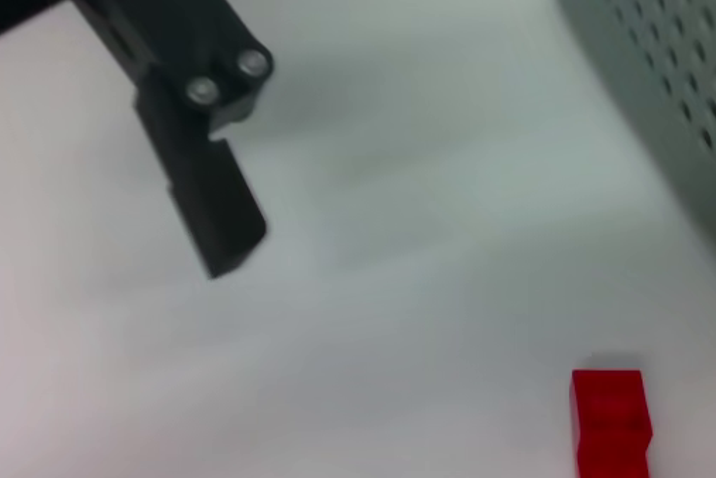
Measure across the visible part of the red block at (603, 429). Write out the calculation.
Physical size: about 1.8 cm
Opposite edges: (574, 429), (651, 429)
Apparent size = 651 - 574 = 77 px
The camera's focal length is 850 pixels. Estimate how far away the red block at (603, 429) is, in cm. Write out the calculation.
Distance from the camera = focal length * physical size / apparent size = 850 * 1.8 / 77 = 19.9 cm
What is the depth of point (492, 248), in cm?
24.7
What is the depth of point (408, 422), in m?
0.216
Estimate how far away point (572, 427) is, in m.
0.211
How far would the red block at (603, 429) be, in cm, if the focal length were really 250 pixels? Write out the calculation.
Distance from the camera = focal length * physical size / apparent size = 250 * 1.8 / 77 = 5.8 cm
